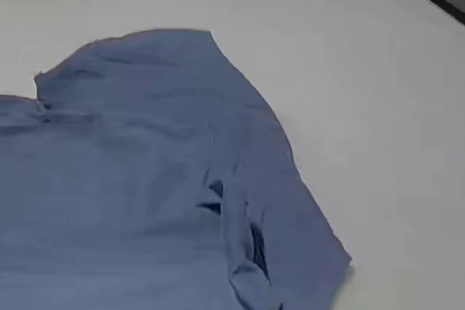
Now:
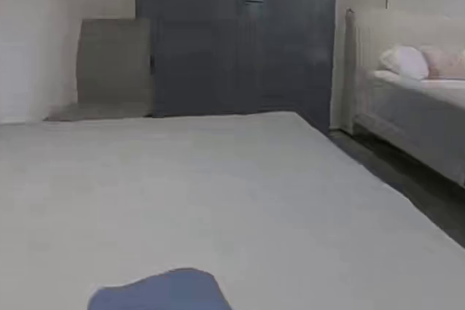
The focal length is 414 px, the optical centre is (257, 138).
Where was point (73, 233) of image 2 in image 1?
[41, 37]
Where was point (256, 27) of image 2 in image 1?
out of view
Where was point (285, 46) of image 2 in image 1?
out of view
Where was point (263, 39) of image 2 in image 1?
out of view
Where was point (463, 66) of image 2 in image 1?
out of view
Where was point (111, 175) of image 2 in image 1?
out of view
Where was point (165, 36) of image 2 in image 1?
out of view
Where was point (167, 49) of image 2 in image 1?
out of view
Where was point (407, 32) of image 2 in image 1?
out of view
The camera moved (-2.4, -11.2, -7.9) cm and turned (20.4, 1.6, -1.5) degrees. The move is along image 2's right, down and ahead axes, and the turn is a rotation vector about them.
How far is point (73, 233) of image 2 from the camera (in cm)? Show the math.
In image 1: (41, 37)
Lens distortion: too large to triangulate
Estimated depth ≈ 60.7 cm
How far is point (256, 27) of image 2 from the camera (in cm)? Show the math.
In image 1: out of view, so can't triangulate
Estimated depth ≈ 292.3 cm
